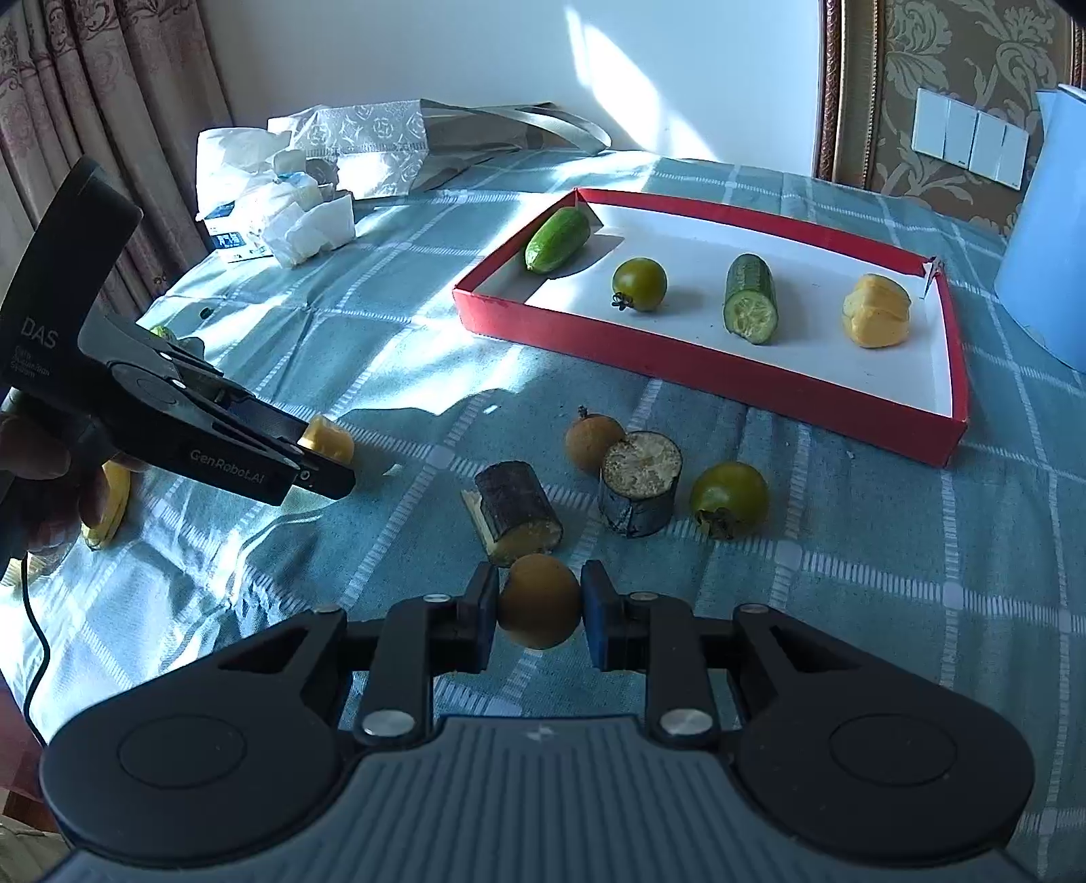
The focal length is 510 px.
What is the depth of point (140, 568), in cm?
24.0
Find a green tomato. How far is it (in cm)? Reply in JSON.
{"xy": [730, 499], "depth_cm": 19.3}
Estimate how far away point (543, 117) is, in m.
0.52
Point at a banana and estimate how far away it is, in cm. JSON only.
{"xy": [115, 504], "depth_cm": 25.9}
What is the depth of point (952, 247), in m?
0.35
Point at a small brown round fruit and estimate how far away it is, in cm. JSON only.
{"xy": [539, 600], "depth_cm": 12.5}
